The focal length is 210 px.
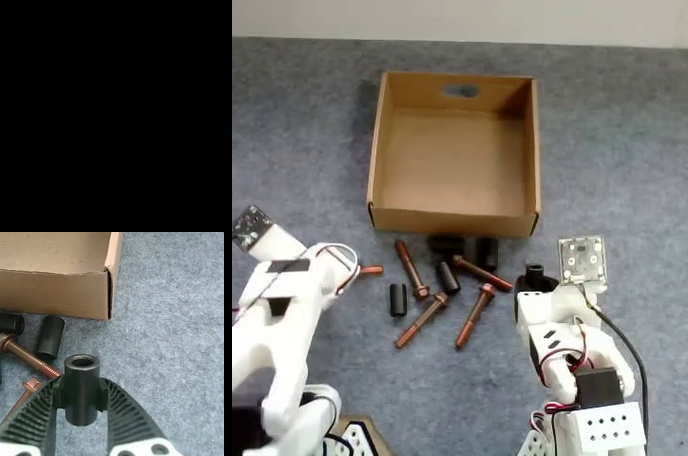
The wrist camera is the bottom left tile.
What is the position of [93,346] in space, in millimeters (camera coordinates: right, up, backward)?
(-16, -2, -184)

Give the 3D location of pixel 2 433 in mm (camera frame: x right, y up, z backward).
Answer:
(-42, -34, -80)

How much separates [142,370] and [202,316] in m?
0.077

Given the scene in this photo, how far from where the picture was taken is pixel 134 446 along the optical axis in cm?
7.4

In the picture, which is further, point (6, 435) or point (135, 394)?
point (135, 394)

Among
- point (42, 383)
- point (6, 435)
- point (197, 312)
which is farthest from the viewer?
point (197, 312)

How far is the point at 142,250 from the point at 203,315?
9.7cm

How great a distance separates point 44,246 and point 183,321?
166 millimetres

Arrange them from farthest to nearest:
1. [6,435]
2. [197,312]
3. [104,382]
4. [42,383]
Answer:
[197,312] > [42,383] > [104,382] > [6,435]

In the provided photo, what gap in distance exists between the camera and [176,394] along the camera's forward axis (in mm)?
167

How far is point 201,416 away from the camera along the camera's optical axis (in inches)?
6.31

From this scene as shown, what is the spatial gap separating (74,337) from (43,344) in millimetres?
29

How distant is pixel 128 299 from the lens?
0.666ft

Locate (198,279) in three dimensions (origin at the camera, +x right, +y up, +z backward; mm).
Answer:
(85, 63, -211)

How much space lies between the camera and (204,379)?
0.562 feet

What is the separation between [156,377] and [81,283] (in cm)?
9.4

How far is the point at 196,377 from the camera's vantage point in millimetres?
172

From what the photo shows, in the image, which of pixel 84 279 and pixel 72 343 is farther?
pixel 72 343

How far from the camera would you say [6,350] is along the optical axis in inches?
6.81

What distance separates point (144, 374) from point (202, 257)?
14.2 centimetres

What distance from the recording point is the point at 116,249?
0.531 ft

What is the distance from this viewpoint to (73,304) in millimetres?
167

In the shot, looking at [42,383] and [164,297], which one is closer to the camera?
[42,383]
